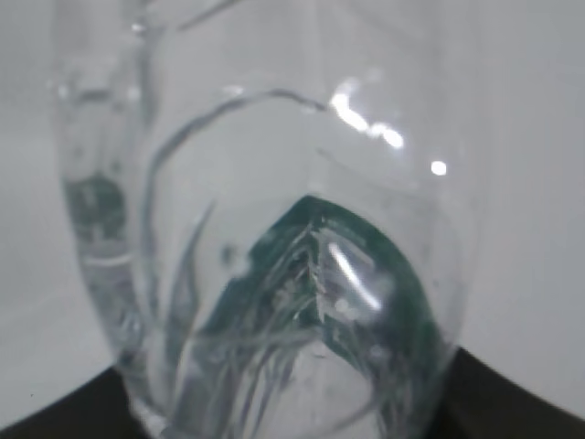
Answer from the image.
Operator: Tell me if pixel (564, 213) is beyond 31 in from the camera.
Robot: no
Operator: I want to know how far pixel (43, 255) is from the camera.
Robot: It's about 22.3 cm away.
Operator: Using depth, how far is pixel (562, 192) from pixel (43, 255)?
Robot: Looks like 36.1 cm.
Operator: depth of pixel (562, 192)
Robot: It's about 35.5 cm away.
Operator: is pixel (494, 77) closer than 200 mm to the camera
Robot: no
